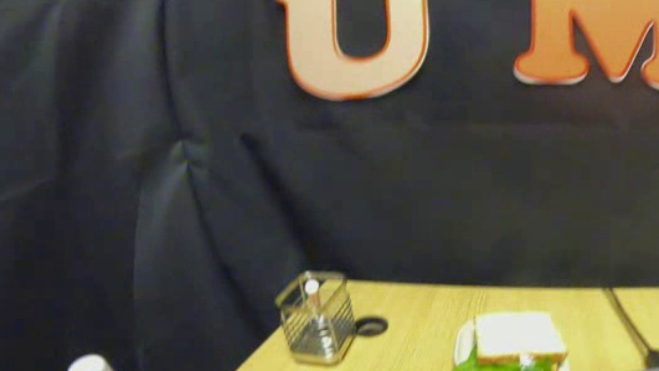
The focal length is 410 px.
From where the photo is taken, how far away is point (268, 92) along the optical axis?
29.96 inches

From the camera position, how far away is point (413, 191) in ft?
2.23

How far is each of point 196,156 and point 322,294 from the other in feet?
1.51

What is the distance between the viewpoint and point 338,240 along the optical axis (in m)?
0.78

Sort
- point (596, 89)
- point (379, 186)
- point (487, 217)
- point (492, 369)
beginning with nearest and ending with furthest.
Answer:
point (492, 369)
point (596, 89)
point (487, 217)
point (379, 186)

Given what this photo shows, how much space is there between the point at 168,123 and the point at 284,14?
32.9cm

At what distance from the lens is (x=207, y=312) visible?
765mm

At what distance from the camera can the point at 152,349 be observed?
25.24 inches

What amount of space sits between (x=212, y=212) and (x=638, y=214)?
81.1 cm

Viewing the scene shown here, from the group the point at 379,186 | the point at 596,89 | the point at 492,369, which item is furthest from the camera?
the point at 379,186

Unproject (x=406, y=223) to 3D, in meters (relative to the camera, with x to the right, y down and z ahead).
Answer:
(0.138, 0.079, 0.703)

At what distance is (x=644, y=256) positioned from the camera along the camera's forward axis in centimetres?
51.7

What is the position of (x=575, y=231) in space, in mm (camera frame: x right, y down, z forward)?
(409, 82, 569)

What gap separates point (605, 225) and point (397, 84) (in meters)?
0.45

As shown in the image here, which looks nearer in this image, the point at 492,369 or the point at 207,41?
the point at 492,369

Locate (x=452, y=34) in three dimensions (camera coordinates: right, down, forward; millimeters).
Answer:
(179, -285, 582)

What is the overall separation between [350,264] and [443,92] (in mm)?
417

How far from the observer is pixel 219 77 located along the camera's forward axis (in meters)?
0.78

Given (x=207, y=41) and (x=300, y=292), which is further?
(x=207, y=41)

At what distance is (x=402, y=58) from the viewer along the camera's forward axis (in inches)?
24.58

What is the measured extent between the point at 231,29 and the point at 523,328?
2.682 ft

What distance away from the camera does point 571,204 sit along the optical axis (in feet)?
1.84

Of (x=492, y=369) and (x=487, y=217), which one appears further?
(x=487, y=217)
